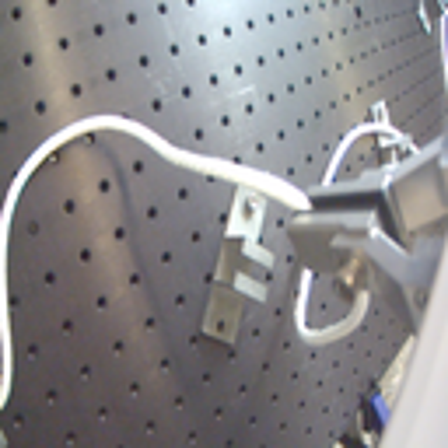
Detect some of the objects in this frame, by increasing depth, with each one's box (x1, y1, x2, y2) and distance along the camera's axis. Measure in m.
- metal bracket: [203, 186, 273, 343], 0.250 m
- metal bracket: [368, 98, 413, 164], 0.377 m

